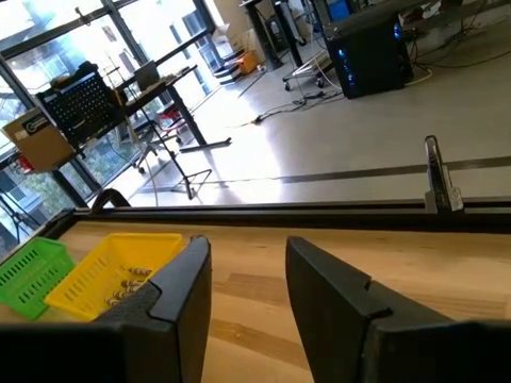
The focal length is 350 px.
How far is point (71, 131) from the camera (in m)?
2.278
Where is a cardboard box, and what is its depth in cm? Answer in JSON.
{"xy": [37, 138], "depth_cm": 223.0}
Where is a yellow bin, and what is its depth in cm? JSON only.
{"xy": [127, 250], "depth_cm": 44.7}
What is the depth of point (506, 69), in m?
2.105
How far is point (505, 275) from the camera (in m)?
0.225
